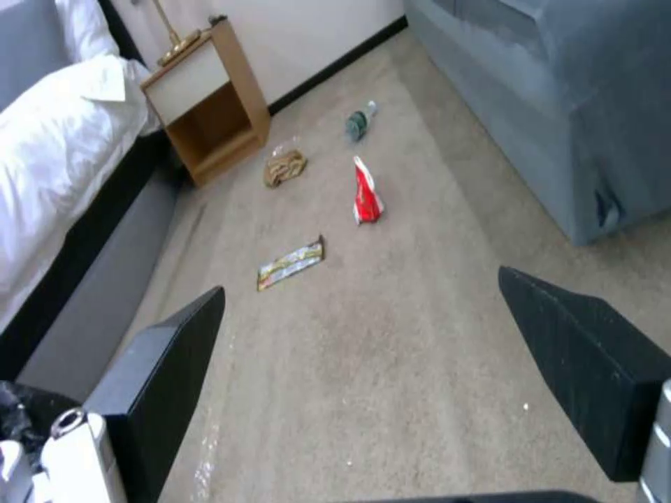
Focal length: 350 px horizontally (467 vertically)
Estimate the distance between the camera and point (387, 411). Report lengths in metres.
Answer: 0.549 m
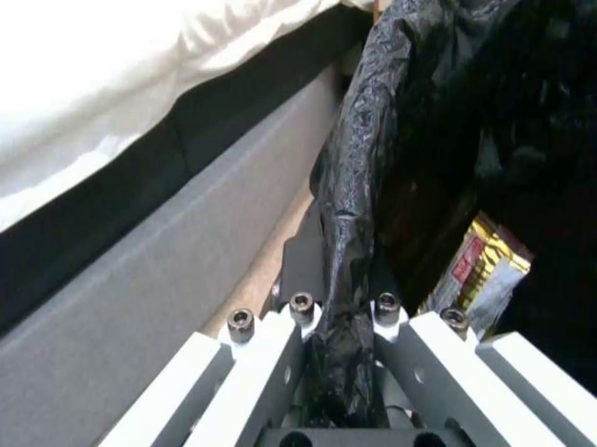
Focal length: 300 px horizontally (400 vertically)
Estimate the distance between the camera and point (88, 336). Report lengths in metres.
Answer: 0.376 m
